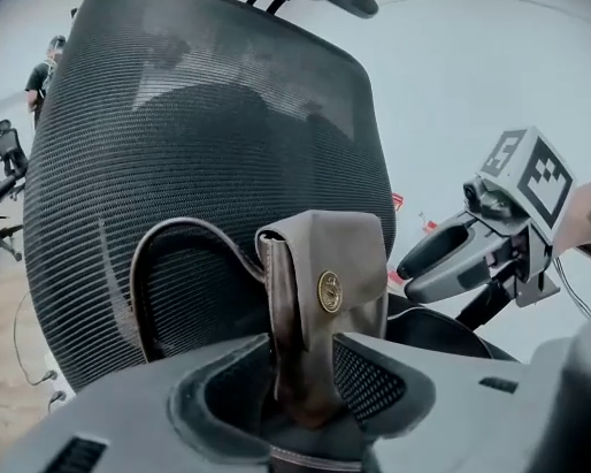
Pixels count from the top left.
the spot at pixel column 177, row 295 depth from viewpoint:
4 inches
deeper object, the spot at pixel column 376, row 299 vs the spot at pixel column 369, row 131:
the spot at pixel column 369, row 131
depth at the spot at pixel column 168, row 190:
4 inches
